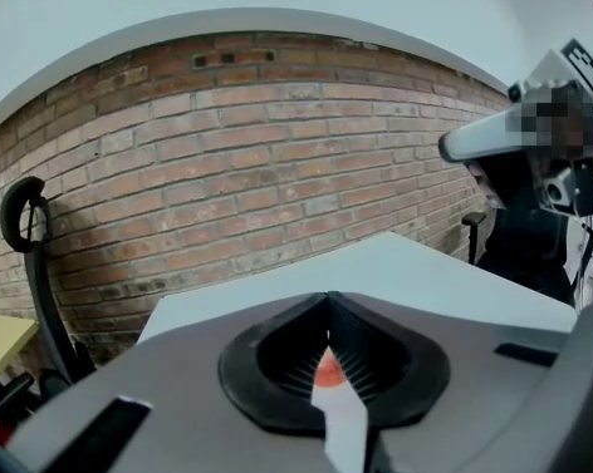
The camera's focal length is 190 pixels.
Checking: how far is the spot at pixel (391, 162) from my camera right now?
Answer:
57.2 cm
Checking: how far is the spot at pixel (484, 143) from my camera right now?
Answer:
7.7 cm
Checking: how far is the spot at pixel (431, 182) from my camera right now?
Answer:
64.7 cm
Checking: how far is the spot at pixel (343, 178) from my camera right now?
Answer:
55.0 cm
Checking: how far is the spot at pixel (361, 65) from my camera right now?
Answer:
44.3 cm
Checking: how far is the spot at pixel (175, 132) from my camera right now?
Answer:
40.6 cm
